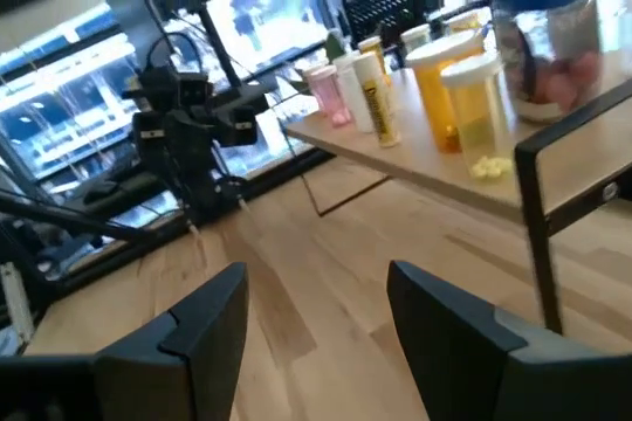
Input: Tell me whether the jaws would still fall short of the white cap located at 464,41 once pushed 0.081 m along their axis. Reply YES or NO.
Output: YES
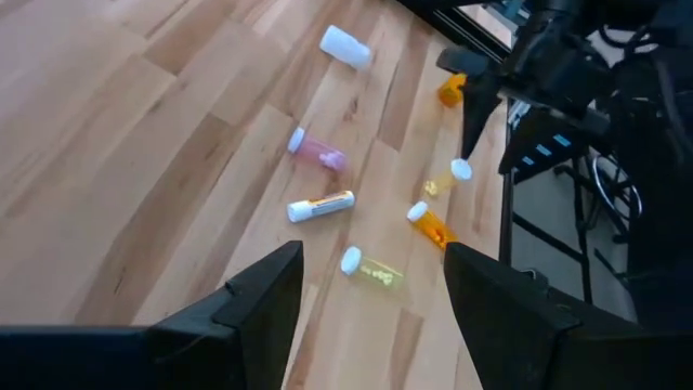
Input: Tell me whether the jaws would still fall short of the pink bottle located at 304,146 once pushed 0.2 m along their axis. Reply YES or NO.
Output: YES
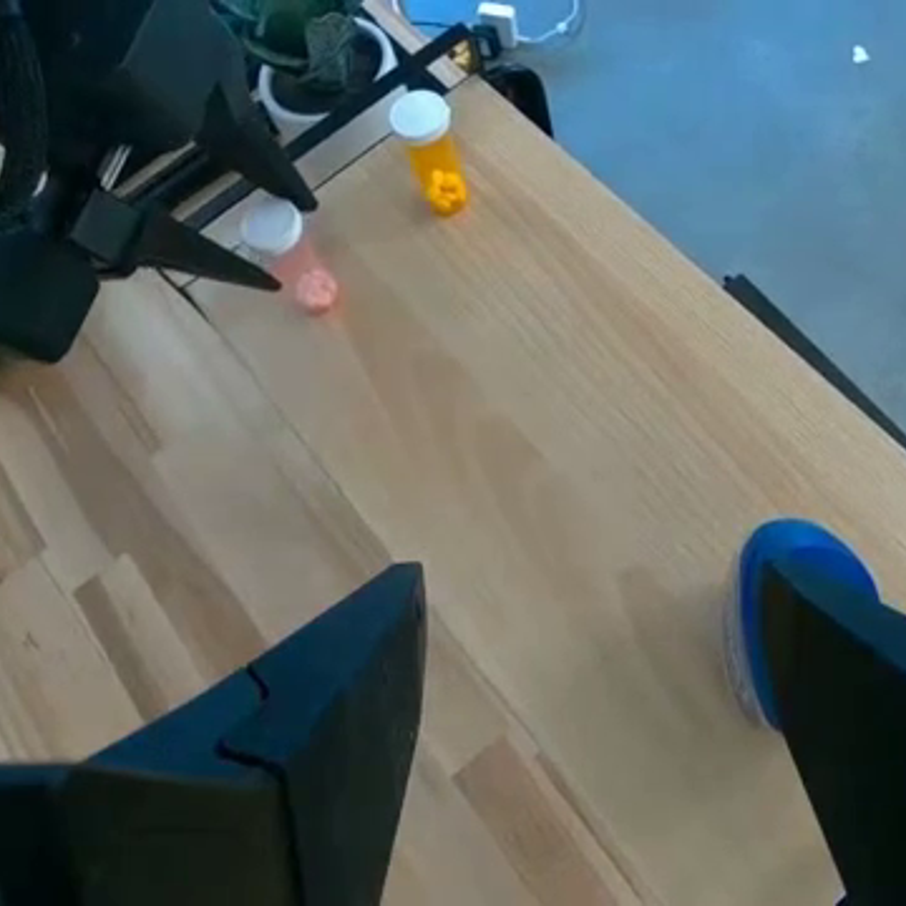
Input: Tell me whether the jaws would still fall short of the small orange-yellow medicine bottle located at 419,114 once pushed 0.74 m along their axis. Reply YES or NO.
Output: NO
